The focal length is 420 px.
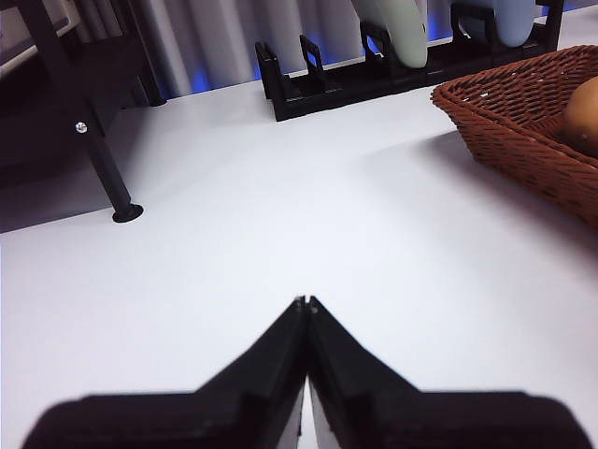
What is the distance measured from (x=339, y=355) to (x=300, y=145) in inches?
16.77

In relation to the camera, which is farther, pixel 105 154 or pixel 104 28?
pixel 104 28

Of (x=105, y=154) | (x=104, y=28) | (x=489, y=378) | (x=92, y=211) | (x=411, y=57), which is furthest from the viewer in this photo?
(x=104, y=28)

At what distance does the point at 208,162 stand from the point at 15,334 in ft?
0.866

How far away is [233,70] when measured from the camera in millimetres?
762

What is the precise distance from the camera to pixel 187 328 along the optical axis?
28.2 centimetres

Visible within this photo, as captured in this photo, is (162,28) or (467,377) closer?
(467,377)

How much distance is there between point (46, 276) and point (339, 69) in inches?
19.34

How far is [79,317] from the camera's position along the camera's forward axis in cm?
30.6

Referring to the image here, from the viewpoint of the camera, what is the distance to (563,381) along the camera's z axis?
0.215m

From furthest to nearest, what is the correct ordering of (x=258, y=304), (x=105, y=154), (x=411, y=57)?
(x=411, y=57)
(x=105, y=154)
(x=258, y=304)

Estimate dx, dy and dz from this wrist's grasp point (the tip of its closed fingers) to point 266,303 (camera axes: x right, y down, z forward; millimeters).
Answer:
(-27, 27, 157)

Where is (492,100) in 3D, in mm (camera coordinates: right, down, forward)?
(177, -118, 404)

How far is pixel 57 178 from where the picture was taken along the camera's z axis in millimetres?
521

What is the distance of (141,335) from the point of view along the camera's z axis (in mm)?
283

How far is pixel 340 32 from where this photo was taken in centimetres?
77.3

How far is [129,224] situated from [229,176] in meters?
0.114

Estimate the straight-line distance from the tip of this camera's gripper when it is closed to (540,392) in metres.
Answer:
0.151

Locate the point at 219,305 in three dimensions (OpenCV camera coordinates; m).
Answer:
(-0.061, 0.056, 0.296)

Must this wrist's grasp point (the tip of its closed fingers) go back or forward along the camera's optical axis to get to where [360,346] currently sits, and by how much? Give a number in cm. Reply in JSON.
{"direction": "back", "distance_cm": 3.6}

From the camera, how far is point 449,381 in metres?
0.224

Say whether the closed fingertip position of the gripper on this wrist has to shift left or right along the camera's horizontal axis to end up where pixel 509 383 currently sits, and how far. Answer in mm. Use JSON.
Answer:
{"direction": "right", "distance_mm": 104}

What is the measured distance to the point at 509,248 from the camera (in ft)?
0.983

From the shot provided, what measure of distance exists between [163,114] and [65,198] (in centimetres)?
25.3

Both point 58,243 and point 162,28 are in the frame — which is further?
point 162,28

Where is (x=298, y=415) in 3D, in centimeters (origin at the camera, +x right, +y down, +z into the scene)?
(-0.2, 5.2, 11.5)

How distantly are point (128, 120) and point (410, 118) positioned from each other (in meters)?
0.441
